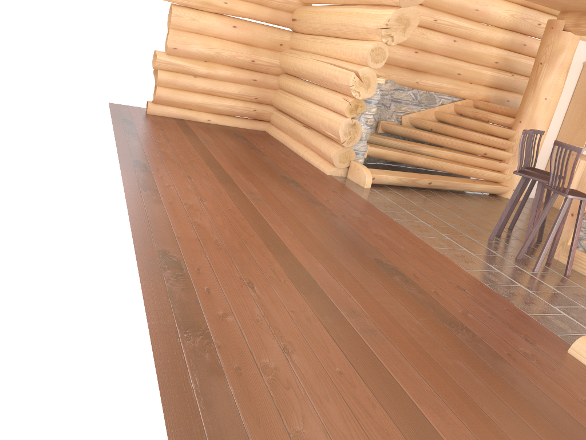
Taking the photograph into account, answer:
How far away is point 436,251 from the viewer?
5258 mm

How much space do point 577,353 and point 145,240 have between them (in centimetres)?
333

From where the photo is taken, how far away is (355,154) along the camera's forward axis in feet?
25.0

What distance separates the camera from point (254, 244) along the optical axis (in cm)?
442

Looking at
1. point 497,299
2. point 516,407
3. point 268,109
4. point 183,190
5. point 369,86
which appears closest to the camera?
point 516,407

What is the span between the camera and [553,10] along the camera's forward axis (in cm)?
932

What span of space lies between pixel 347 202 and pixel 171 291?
341cm

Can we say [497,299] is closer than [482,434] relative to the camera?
No

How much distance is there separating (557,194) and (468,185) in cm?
297

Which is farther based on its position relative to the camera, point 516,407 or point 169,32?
point 169,32

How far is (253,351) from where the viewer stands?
290 centimetres

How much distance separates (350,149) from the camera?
7.56 meters

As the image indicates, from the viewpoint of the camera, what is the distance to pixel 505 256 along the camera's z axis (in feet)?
18.2

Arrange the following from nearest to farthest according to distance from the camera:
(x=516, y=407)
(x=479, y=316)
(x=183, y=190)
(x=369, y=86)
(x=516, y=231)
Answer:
(x=516, y=407) → (x=479, y=316) → (x=183, y=190) → (x=516, y=231) → (x=369, y=86)

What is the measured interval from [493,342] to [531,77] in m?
6.28

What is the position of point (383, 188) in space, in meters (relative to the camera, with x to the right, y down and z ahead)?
(1.34, -0.47, 7.52)

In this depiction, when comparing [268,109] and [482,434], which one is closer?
[482,434]

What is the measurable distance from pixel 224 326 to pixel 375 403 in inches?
39.3

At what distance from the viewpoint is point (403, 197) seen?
7.20m

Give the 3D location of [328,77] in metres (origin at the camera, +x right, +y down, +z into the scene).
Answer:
(0.54, -2.17, 7.73)

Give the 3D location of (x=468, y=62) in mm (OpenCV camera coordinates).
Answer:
(3201, -2857, 9232)

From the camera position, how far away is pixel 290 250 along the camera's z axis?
14.6ft

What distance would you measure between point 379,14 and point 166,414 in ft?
19.9
